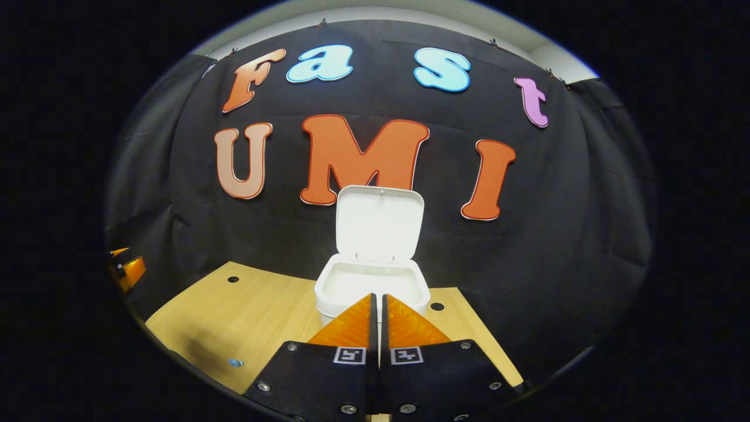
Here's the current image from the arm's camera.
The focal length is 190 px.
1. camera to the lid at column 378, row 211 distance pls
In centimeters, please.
39.2 centimeters.
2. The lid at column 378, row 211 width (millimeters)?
183 millimeters.
